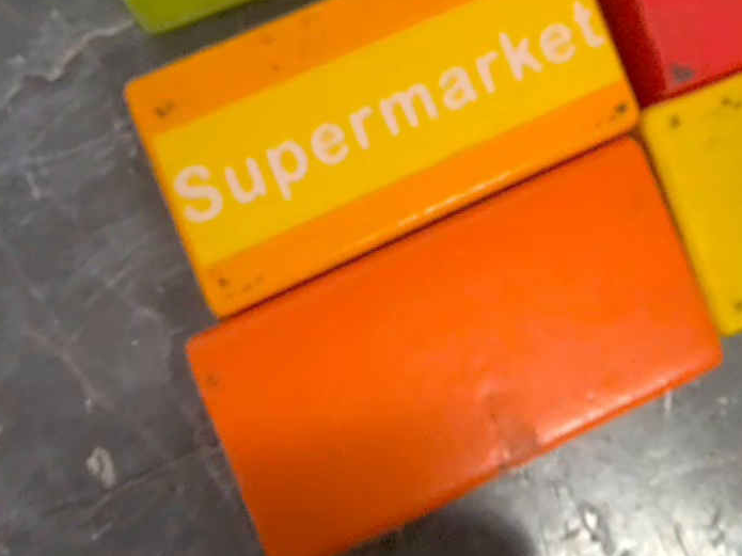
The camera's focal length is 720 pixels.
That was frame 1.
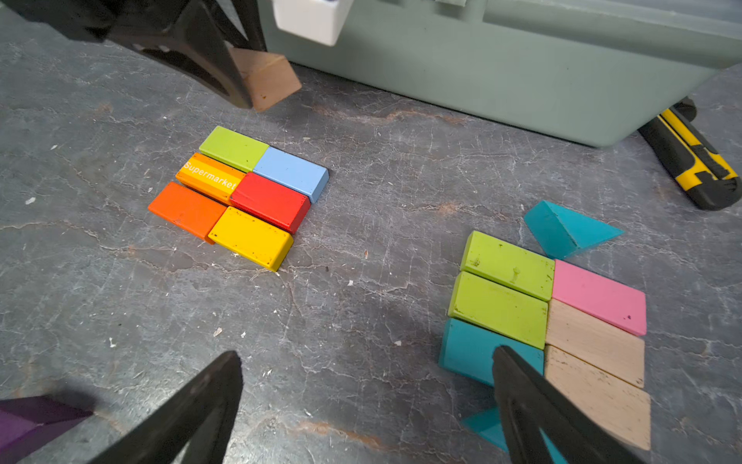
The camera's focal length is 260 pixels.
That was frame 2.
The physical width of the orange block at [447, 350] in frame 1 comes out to 3cm.
